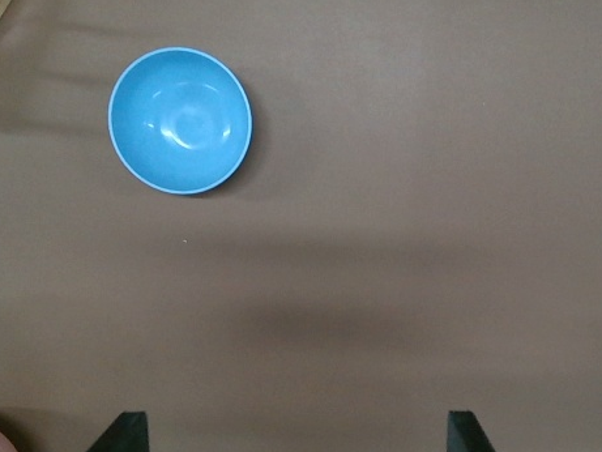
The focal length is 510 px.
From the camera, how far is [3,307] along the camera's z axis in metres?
0.579

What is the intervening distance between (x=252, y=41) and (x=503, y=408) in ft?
1.591

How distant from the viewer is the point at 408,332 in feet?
1.813

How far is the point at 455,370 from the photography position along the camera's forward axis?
21.90 inches

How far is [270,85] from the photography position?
519 millimetres

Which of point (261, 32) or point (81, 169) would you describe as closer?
point (261, 32)

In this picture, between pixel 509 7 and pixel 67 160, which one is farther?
pixel 67 160

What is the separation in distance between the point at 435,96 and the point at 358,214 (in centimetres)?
14.5

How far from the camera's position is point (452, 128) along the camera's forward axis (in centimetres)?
51.4

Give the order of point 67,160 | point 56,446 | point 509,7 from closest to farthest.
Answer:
point 509,7 → point 67,160 → point 56,446

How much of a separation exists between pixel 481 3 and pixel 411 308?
323 millimetres

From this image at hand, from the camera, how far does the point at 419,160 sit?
521mm

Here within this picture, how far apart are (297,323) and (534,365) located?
271mm

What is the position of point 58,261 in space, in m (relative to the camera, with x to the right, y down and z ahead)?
(-0.264, 0.039, 0.565)

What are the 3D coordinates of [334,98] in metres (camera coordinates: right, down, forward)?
(0.035, -0.130, 0.517)

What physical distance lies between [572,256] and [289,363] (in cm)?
33.2

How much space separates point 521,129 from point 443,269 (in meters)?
0.167

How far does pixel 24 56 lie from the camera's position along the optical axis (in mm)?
531

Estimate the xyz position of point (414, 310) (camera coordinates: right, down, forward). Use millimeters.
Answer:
(125, 92, 548)

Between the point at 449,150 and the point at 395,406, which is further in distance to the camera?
the point at 395,406

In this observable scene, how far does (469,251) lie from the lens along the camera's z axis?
53.3 centimetres

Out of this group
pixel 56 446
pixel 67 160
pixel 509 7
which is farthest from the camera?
pixel 56 446

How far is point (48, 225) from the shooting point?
55.9 cm
